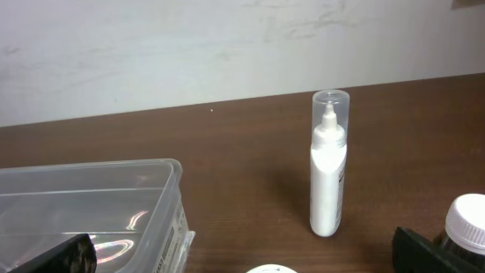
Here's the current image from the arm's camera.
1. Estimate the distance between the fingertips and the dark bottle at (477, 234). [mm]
147 millimeters
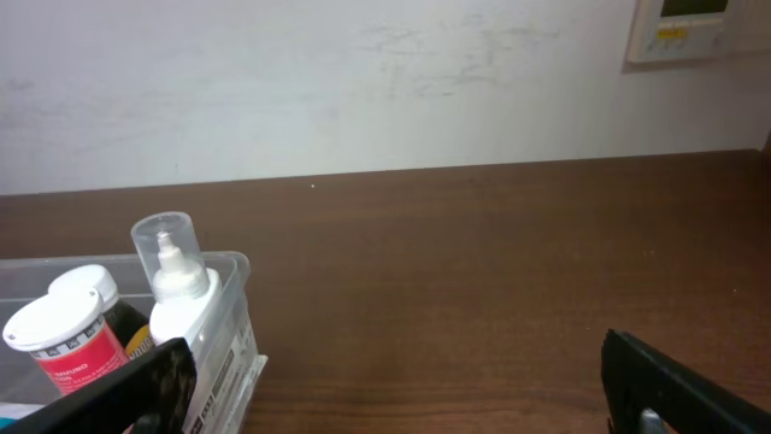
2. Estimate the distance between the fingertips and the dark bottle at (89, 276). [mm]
214 millimeters
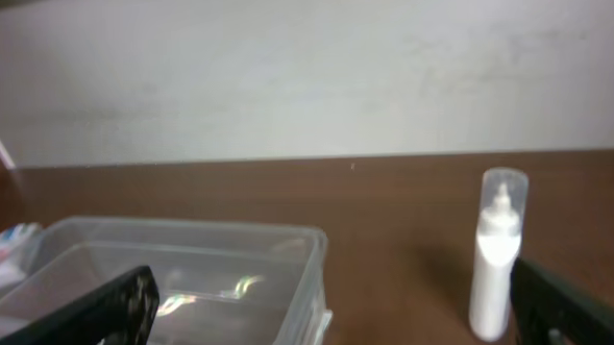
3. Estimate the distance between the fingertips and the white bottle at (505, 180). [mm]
205 millimeters
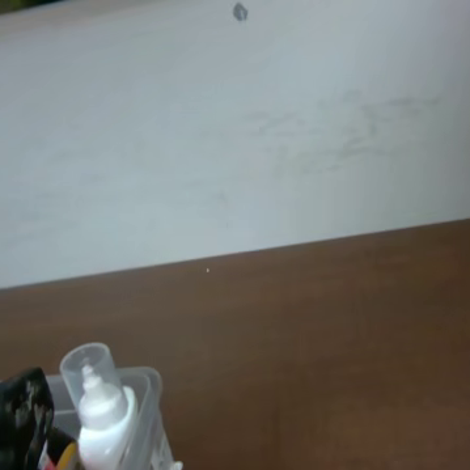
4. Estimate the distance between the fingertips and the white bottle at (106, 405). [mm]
202 millimeters
